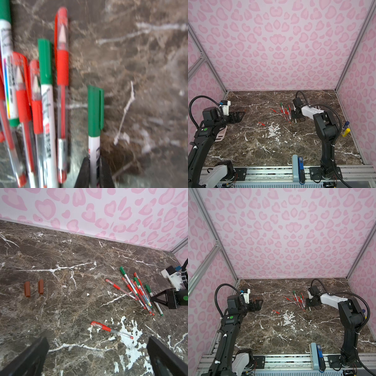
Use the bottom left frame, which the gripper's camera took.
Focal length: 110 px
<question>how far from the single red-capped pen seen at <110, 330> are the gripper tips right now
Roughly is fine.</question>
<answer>About 0.25m</answer>
